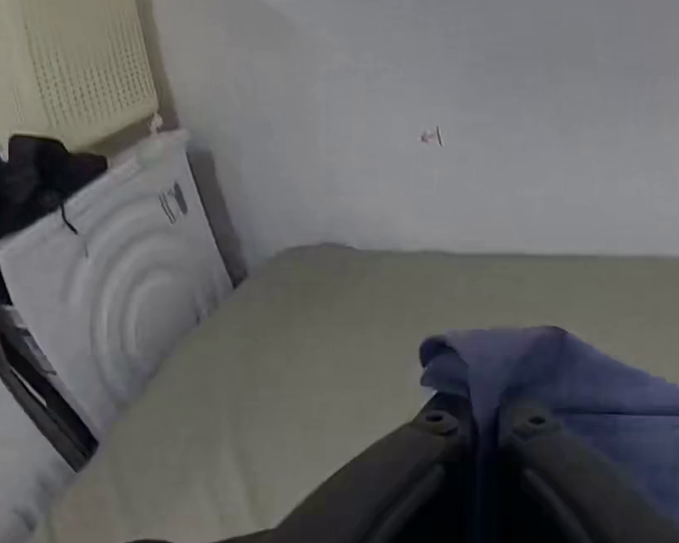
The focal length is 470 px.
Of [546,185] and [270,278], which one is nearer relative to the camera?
[546,185]

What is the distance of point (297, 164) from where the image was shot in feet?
3.832

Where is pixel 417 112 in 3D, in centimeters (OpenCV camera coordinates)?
(15.7, -33.8, 96.0)

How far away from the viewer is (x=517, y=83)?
831 millimetres

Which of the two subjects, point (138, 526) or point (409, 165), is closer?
point (138, 526)

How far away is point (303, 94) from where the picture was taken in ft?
3.453

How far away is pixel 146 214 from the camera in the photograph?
3.412 ft

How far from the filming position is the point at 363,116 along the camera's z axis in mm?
1019

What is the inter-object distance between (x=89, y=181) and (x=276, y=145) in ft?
1.534

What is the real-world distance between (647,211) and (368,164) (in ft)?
2.124

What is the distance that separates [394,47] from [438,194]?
0.346 metres

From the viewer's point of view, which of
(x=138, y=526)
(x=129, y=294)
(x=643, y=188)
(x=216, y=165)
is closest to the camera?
(x=138, y=526)

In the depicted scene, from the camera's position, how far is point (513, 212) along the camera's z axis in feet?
3.260

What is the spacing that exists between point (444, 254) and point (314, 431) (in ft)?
1.788

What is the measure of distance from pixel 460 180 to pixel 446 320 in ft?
1.077

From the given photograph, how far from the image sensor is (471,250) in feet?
3.597

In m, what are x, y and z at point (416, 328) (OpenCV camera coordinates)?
(0.141, 0.107, 0.882)

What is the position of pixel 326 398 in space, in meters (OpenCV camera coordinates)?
(-0.028, 0.211, 0.784)

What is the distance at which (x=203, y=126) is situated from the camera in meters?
1.236

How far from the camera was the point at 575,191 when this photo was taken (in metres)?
0.904

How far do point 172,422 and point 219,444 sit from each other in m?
0.120

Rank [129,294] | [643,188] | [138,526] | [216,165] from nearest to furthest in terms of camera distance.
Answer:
1. [138,526]
2. [643,188]
3. [129,294]
4. [216,165]

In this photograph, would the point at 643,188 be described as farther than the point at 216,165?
No
